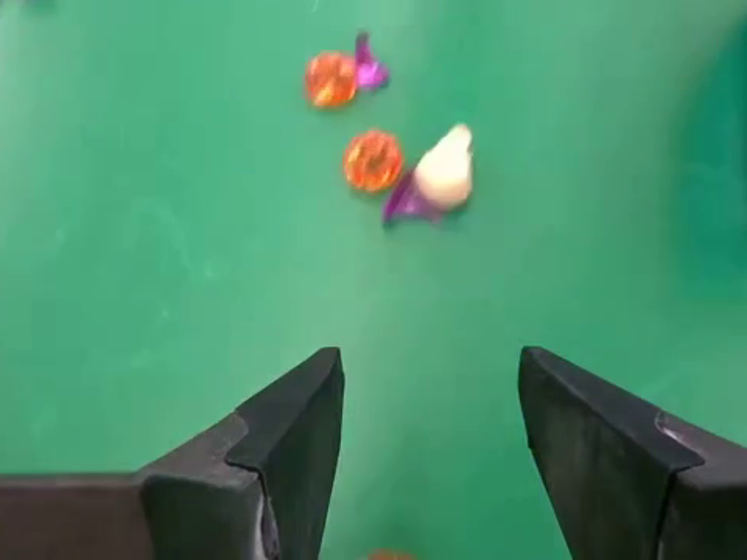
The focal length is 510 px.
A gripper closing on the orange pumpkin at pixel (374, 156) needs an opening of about 2.3 centimetres.
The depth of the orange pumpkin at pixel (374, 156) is 20.3 centimetres.
